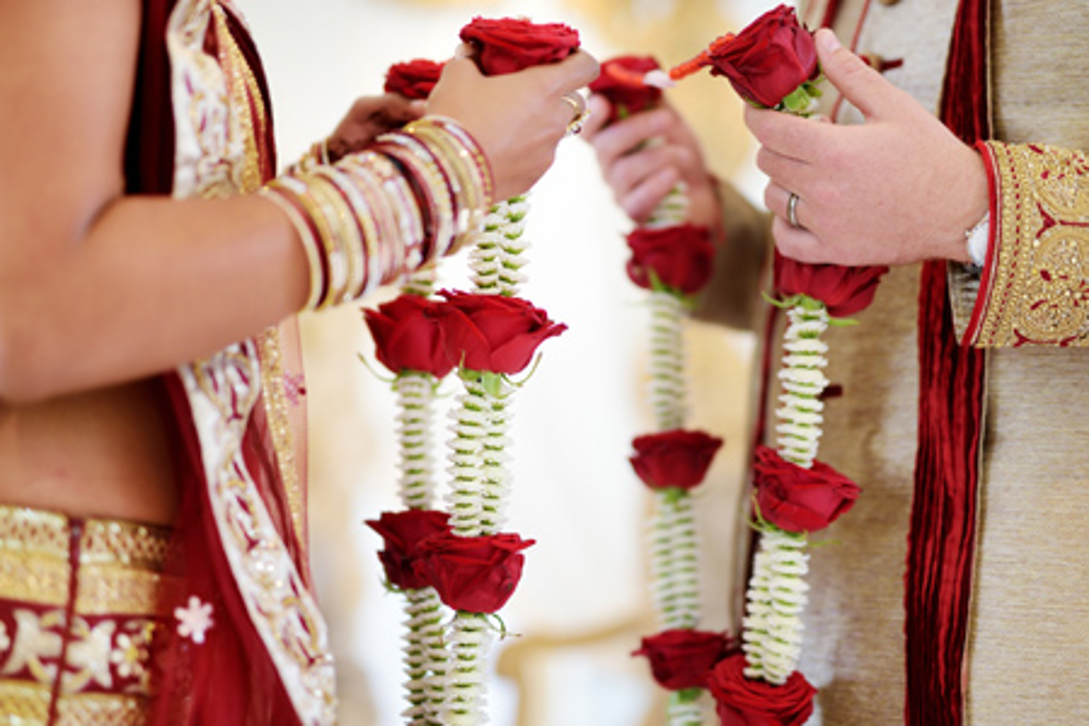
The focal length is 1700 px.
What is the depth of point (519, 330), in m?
0.983
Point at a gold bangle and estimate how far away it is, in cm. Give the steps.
Position in the image: (347, 228)
Opposite edges: (332, 168), (359, 294)
Size in the image = √((359 − 332)² + (294 − 168)²) = 129 px
Actual size ≈ 6.3 cm
Depth = focal length × actual size / size in the image = 1700 × 6.3 / 129 = 83.0 cm
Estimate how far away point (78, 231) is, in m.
0.789
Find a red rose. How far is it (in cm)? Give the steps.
Position in the image: (492, 330)
Opposite edges: (441, 325), (557, 335)
Size in the image = √((557 − 441)² + (335 − 325)²) = 116 px
Actual size ≈ 6.7 cm
Depth = focal length × actual size / size in the image = 1700 × 6.7 / 116 = 98.2 cm
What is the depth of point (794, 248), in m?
1.033
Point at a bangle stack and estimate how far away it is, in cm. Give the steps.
Position in the image: (385, 206)
Opposite edges: (303, 245), (485, 158)
Size in the image = √((485 − 303)² + (245 − 158)²) = 202 px
Actual size ≈ 10.0 cm
Depth = focal length × actual size / size in the image = 1700 × 10.0 / 202 = 84.2 cm
